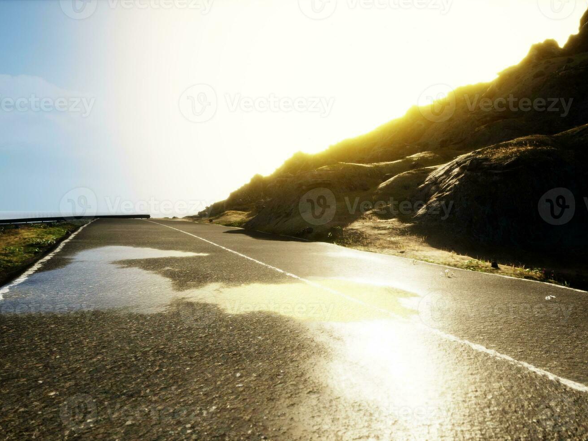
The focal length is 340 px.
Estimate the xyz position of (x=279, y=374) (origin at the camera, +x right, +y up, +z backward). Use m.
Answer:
(-0.15, -1.51, -3.30)

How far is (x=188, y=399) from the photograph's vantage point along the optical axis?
2.78 meters

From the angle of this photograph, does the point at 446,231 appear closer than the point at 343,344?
No

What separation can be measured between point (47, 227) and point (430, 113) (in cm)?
7279

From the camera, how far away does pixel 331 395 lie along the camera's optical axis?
2917mm

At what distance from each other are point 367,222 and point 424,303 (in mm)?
18004

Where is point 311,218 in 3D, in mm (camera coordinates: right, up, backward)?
(1398, 156, -27440)

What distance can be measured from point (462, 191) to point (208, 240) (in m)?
15.6

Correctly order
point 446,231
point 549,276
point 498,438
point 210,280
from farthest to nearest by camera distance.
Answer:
1. point 446,231
2. point 549,276
3. point 210,280
4. point 498,438

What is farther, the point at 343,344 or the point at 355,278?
the point at 355,278

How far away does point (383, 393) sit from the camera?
9.76ft

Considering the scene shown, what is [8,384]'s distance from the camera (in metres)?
2.98

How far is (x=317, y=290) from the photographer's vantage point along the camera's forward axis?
23.1 ft

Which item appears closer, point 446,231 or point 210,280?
point 210,280

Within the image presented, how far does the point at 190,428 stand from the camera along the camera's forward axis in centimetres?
241

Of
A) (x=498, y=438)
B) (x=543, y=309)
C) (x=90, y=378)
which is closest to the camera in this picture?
(x=498, y=438)

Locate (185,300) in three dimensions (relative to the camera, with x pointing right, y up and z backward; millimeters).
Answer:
(-1960, -1454, -6048)

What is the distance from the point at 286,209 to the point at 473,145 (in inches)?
1268

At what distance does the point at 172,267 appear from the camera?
9633mm

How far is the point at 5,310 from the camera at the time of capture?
525cm

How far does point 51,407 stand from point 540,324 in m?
6.07

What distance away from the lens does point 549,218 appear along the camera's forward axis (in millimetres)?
18582

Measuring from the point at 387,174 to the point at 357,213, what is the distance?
11.9 meters
